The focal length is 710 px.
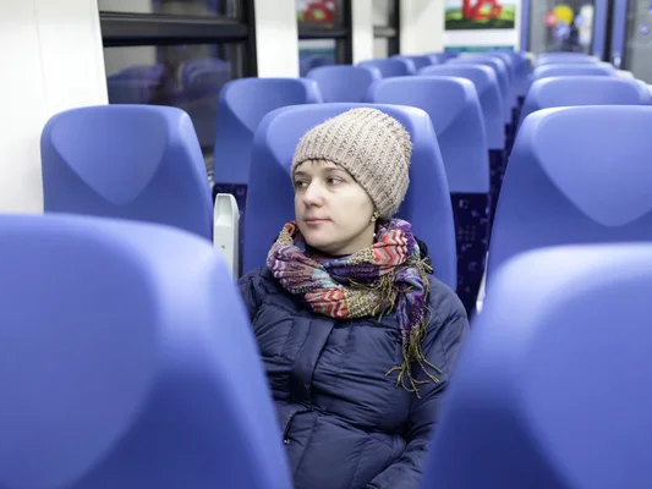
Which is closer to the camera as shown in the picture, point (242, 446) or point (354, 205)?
point (242, 446)

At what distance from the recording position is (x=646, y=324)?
1.44ft

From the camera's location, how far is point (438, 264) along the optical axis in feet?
4.31

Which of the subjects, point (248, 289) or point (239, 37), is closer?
point (248, 289)

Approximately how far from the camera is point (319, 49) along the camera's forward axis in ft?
16.8

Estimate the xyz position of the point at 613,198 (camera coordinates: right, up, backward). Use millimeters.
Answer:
(512, 82, -1254)

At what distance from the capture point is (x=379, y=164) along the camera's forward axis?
46.9 inches

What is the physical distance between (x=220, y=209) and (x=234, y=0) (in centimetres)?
245

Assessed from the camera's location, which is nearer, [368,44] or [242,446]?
[242,446]

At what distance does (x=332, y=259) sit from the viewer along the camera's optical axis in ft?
3.81

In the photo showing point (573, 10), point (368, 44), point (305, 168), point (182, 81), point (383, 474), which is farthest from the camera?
point (573, 10)

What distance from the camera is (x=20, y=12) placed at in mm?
1935

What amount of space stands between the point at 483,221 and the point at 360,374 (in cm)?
107

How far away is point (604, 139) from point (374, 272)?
20.0 inches

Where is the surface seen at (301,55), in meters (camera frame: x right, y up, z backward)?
(-0.16, 1.24, -4.61)

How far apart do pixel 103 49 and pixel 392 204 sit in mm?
1522

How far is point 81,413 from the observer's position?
511 mm

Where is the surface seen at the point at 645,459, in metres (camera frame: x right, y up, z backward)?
(0.20, -0.14, -0.45)

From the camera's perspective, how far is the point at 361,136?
47.0 inches

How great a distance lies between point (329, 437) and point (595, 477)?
2.08ft

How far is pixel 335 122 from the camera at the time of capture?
1.21m

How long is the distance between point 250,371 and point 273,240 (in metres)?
0.84

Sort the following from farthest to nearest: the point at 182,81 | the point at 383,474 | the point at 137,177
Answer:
the point at 182,81 → the point at 137,177 → the point at 383,474
